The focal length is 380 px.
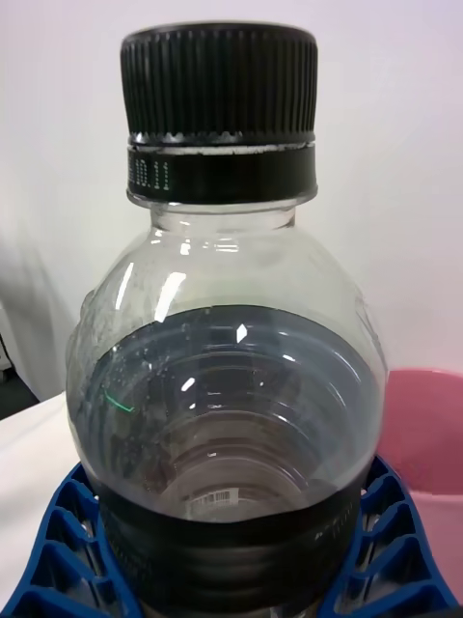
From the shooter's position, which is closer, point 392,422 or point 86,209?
point 392,422

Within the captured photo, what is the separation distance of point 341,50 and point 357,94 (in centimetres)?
4.1

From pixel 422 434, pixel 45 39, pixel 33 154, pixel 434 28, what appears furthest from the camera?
pixel 33 154

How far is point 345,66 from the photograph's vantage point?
33.3 cm

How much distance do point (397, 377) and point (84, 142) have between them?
2.300 ft

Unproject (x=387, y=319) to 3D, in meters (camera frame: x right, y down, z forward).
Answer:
(0.159, 0.007, 0.376)

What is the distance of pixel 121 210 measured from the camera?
0.725 m

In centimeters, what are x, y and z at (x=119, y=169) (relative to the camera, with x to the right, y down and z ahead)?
(-19.6, -25.7, 68.2)

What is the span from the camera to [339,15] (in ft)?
1.069

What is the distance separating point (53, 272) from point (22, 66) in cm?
51.2

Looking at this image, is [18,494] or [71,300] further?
[71,300]

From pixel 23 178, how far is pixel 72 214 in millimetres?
264

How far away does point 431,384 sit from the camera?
0.343 meters

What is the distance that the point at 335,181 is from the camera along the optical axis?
0.375 meters

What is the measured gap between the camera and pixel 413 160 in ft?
1.034

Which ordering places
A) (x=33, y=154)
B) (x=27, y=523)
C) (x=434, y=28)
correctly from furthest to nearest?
(x=33, y=154)
(x=27, y=523)
(x=434, y=28)

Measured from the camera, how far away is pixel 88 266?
3.013 feet

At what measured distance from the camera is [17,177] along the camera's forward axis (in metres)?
1.040

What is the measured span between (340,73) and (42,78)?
68.5cm

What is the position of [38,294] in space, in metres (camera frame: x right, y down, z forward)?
(-0.633, -0.060, 1.260)

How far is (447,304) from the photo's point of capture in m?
0.329

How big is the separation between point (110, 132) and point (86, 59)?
12.2 centimetres

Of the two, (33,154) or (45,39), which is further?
(33,154)
